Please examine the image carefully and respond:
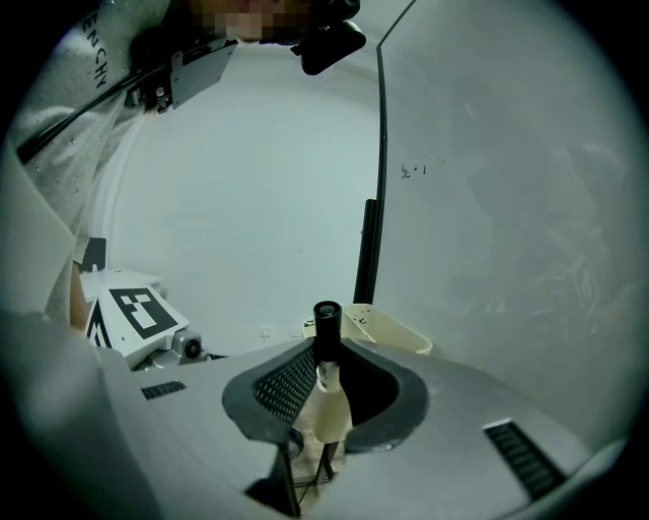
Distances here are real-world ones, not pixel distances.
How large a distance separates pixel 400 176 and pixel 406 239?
94mm

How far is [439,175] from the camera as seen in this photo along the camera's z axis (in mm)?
128

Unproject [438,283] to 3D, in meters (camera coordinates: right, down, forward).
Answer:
(0.109, 0.024, 0.126)

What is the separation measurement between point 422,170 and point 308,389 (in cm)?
24.0

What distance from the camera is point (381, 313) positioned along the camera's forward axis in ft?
0.634

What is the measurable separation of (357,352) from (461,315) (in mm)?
98

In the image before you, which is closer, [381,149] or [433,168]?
[433,168]

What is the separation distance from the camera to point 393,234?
19.4 cm

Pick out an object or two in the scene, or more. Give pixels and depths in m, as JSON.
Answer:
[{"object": "whiteboard marker", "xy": [325, 323], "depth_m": 0.091}]

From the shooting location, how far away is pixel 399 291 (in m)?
0.173

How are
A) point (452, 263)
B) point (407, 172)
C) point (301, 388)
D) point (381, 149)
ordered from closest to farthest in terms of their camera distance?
point (301, 388), point (452, 263), point (407, 172), point (381, 149)

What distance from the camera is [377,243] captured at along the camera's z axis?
22.6 cm

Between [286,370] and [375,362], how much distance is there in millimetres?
45

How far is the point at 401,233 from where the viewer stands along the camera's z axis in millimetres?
182

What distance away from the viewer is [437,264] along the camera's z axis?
0.129m

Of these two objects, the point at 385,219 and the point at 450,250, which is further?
the point at 385,219

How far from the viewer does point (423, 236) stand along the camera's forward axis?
14.9 centimetres

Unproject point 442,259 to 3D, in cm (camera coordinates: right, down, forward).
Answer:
(11.2, 0.1, 12.4)
